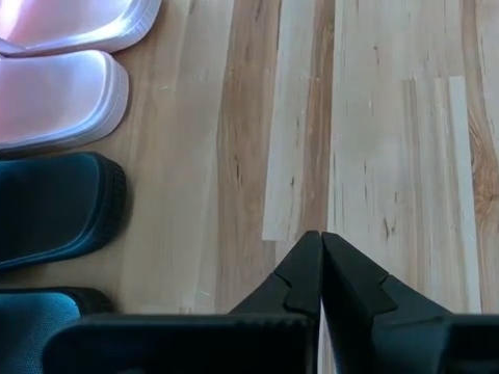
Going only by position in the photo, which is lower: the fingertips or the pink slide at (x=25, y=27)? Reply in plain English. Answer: In the photo, the fingertips appear lower than the pink slide at (x=25, y=27).
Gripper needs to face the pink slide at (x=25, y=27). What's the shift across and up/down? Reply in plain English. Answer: Lining up the fingers on the pink slide at (x=25, y=27) means moving them 26.2 centimetres left and 9.2 centimetres up.
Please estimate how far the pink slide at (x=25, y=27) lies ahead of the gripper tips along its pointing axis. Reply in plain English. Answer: Only counting the approach direction, the pink slide at (x=25, y=27) is forward of the fingertip plane by 24.6 centimetres.
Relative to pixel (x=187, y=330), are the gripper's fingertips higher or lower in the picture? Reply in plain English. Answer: The gripper's fingertips are higher in the picture.
